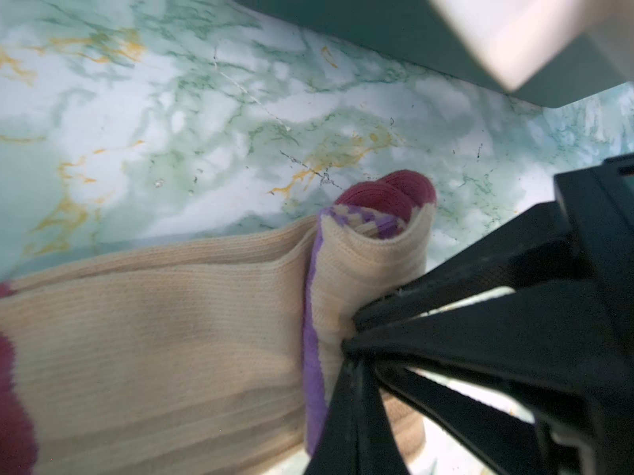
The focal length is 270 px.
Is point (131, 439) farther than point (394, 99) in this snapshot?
No

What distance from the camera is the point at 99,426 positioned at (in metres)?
0.09

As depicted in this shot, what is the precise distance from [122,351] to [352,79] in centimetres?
14.6

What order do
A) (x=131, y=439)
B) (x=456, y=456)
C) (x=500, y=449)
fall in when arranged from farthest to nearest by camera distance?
(x=456, y=456) > (x=131, y=439) > (x=500, y=449)

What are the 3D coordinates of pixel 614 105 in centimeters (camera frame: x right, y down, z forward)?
(34.8, -14.4, 25.5)

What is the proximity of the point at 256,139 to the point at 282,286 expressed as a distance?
0.207ft

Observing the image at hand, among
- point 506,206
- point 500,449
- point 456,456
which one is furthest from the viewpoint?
point 506,206

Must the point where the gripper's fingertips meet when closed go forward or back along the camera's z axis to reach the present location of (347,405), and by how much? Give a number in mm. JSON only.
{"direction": "back", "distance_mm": 23}

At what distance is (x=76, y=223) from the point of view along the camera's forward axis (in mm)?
101

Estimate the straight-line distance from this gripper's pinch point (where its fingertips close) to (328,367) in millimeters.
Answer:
8

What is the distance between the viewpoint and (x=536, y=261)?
6.3 cm

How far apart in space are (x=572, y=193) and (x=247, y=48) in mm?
137

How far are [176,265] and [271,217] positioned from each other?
39 mm

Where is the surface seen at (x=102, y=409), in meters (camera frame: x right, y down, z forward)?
(-0.060, 0.045, 0.089)

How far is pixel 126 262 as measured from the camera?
97 mm

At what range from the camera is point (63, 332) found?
8.7 centimetres

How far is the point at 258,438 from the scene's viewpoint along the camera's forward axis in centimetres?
10.3

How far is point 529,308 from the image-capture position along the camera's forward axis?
0.163 ft

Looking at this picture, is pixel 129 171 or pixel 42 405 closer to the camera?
pixel 42 405

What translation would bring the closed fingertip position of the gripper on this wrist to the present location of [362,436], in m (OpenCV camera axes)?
(-0.002, 0.000, -0.030)

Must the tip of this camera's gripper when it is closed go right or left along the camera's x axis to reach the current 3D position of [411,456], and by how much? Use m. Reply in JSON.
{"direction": "right", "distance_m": 0.024}

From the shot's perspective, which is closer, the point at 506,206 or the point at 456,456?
the point at 456,456

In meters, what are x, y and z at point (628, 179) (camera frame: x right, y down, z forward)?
(0.083, -0.014, 0.059)

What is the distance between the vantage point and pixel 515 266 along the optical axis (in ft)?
0.22

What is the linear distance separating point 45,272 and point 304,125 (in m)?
0.10

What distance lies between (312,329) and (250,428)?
38mm

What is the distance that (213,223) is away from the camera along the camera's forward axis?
0.373ft
